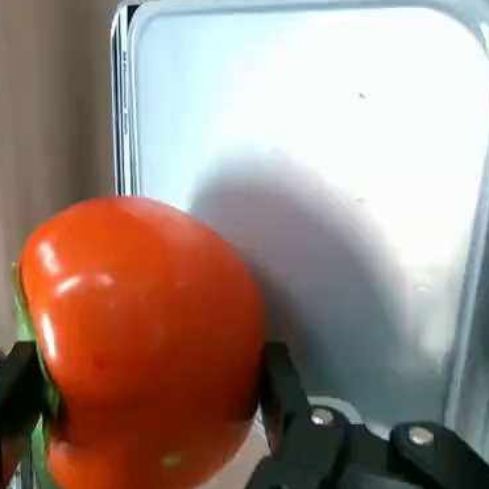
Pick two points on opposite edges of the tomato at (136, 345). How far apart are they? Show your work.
Physical size ≈ 5.8 cm
Endpoints: (44, 360), (263, 326)
Apparent size = √((263 - 44)² + (360 - 326)²) = 222 px
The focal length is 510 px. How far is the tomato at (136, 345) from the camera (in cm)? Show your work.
Depth = focal length · physical size / apparent size = 510 · 5.8 / 222 = 13.3 cm
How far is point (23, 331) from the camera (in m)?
0.137
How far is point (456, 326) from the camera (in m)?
0.112
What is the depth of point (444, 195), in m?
0.109
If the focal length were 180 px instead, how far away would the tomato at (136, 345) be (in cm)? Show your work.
Depth = focal length · physical size / apparent size = 180 · 5.8 / 222 = 4.7 cm
